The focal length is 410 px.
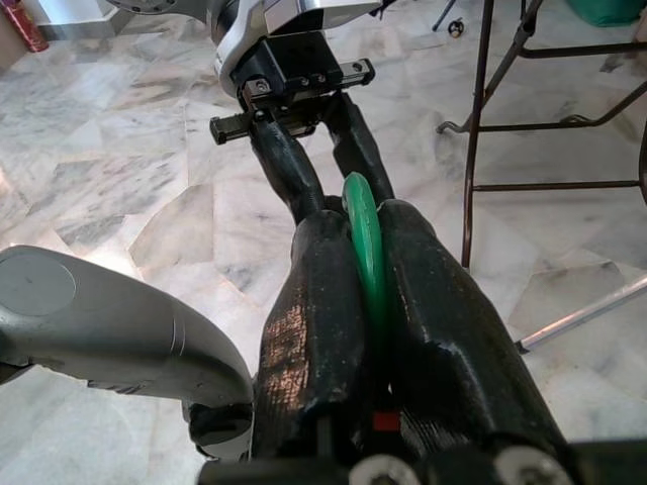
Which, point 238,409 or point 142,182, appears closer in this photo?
point 238,409

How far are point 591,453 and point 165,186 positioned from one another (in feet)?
4.788

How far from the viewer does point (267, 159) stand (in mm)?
176

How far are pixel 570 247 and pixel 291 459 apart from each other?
1221 mm

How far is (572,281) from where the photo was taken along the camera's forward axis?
3.311ft

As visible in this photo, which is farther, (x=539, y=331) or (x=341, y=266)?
(x=539, y=331)

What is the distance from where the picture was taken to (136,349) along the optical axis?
305mm

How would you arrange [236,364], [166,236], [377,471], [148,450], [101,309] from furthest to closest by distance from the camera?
[166,236] → [148,450] → [236,364] → [101,309] → [377,471]

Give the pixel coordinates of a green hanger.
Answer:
[362, 228]

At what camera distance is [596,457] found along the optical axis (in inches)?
2.43

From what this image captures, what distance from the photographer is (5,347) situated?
10.31 inches

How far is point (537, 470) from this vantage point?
0.197 ft

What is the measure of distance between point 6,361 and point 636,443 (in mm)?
335

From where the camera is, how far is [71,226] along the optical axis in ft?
4.236

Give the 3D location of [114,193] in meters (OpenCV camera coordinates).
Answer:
(-0.717, -0.153, 1.392)

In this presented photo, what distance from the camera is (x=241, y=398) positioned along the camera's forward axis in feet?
1.381

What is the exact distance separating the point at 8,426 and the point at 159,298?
3.001ft

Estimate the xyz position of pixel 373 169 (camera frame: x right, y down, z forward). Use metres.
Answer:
(0.024, -0.033, 0.195)
